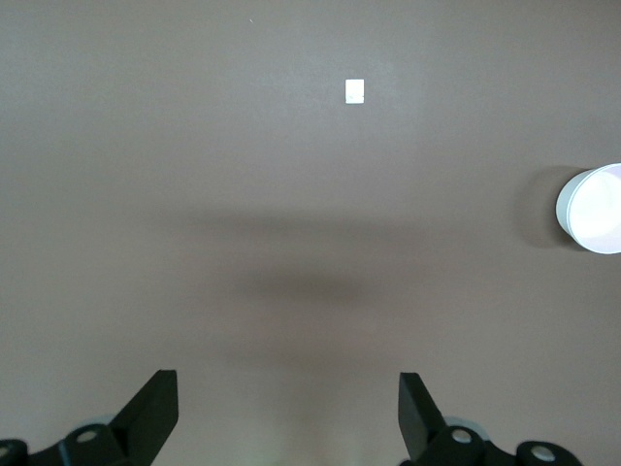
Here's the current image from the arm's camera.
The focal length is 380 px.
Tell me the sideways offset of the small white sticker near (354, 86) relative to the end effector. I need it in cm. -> 6.4 cm to the right to line up with the small white sticker near (354, 86).
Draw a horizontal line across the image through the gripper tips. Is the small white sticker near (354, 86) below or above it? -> In the image, the small white sticker near (354, 86) is above the gripper tips.
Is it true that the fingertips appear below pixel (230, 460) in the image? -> No.
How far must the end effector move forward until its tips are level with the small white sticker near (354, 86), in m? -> 0.351 m in the pointing direction.
